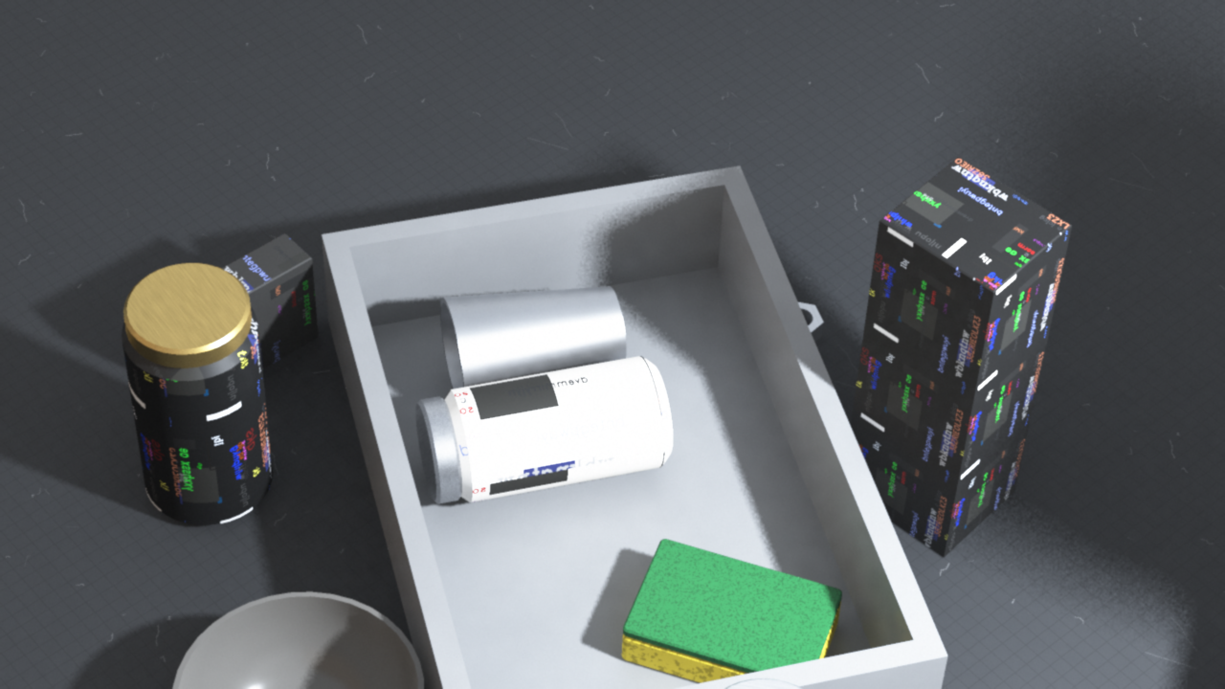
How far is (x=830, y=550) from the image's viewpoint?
1542 millimetres

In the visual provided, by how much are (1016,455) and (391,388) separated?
0.373m

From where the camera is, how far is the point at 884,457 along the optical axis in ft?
5.019

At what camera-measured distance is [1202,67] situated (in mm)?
1839

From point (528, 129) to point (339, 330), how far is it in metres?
0.249

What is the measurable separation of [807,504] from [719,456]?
0.061 m

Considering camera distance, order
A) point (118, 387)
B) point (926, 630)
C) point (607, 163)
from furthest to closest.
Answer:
point (607, 163)
point (118, 387)
point (926, 630)

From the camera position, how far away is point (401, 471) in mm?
1480

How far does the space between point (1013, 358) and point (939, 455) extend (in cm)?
7.4

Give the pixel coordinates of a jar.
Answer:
(545,431)

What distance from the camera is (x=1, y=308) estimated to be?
165.7 cm

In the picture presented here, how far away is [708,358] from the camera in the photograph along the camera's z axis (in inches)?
64.58

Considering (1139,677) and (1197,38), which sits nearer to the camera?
(1139,677)

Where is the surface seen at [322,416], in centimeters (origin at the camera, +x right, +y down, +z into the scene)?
(-17.3, 4.3, 160.4)

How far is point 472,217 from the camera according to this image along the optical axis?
1.615 metres

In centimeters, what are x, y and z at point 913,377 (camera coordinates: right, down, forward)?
(16.4, 1.8, 146.9)

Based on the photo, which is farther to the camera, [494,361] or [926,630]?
[494,361]

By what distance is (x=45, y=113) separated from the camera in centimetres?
177.6
